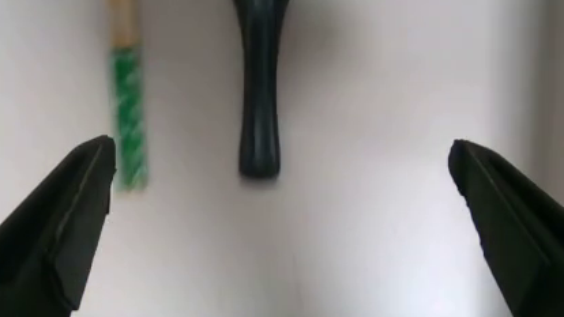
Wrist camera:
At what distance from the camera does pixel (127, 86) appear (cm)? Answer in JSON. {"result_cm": 22.4}
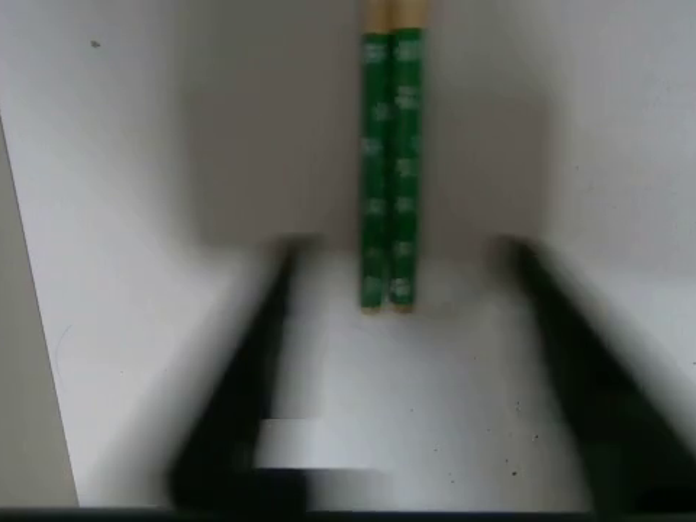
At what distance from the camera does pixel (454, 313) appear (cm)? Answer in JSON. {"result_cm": 14.5}
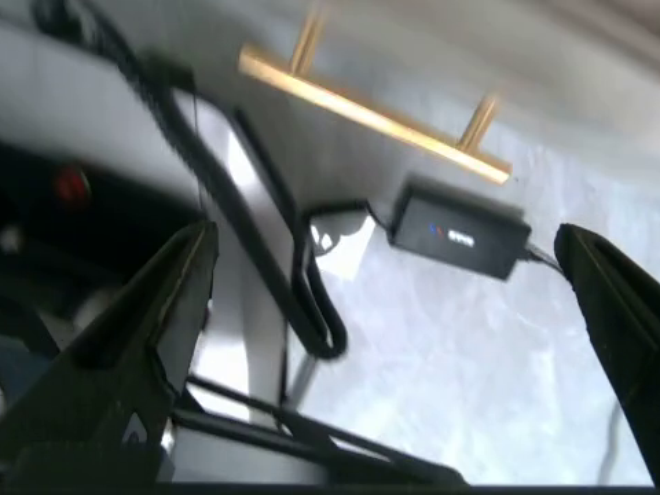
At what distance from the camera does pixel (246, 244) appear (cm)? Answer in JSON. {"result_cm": 45.9}
